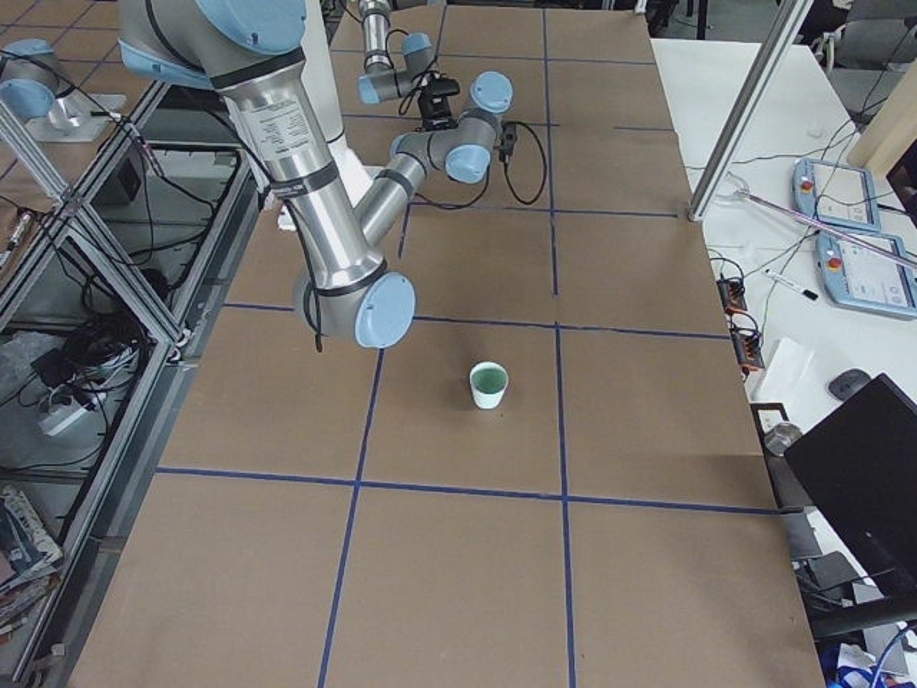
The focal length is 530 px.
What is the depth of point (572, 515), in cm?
98.8
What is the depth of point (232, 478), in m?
1.030
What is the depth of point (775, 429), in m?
1.093
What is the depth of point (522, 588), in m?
0.916
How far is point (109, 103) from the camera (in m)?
1.769
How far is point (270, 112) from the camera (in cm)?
63.2
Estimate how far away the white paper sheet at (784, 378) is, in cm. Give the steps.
Edge pixels: (768, 369), (801, 386)
Physical span ≈ 8.4 cm
Span in pixels = √((801 − 768)² + (386 − 369)²) = 37 px
Depth = focal length × physical span ÷ span in pixels = 530 × 8.4 ÷ 37 = 120.3 cm
